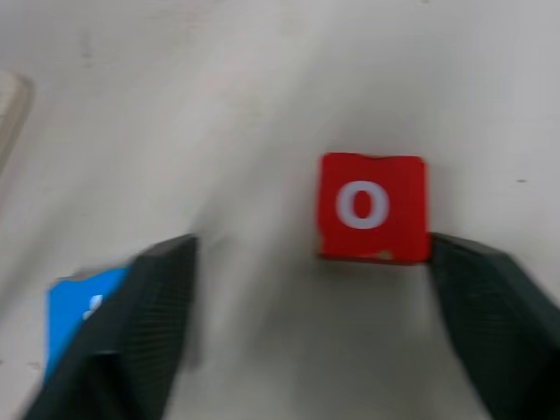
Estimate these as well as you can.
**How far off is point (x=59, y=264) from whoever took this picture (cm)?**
About 11.2 cm from the camera.

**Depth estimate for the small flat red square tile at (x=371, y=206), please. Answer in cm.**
Roughly 9.7 cm from the viewpoint.

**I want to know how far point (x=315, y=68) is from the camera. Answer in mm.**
The depth is 122 mm.

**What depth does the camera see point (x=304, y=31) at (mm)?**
Roughly 127 mm from the viewpoint.

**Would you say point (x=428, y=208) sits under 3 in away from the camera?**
No

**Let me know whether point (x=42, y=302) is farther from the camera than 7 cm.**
Yes

